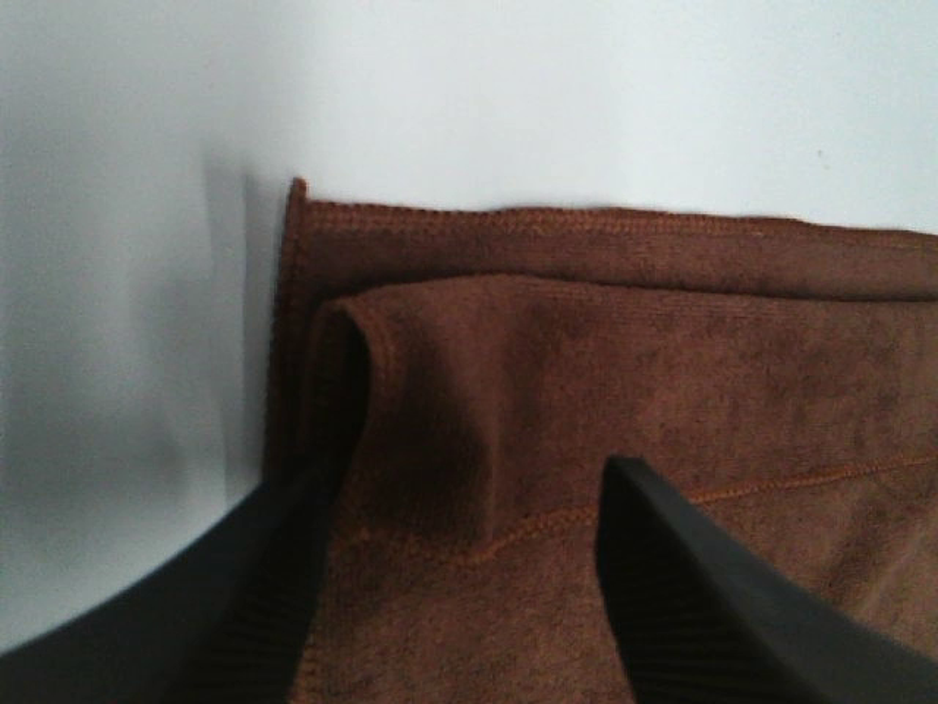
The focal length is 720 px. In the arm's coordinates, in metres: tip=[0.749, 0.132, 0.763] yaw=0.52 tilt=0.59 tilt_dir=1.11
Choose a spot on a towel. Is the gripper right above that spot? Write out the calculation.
Towel: at (586, 382)
Spot straight below the gripper: (420, 485)
Gap right in the picture ≈ 0.051 m
Gap up in the picture ≈ 0.015 m
Picture right, in the arm's axes = (cos(yaw), sin(yaw)) = (cos(0.52), sin(0.52)) = (0.868, 0.497)
Picture up, in the arm's axes = (-sin(yaw), cos(yaw)) = (-0.497, 0.868)
Move = gap right · picture right + gap up · picture up = 0.051 · (0.868, 0.497) + 0.015 · (-0.497, 0.868) = (0.037, 0.038) m
Goal = tip + move = (0.749, 0.132) + (0.037, 0.038) = (0.786, 0.170) m
Distance to move = √(0.037² + 0.038²) = 0.053 m
Lined up (within 0.02 m)? 0.053 ≥ 0.02, so no
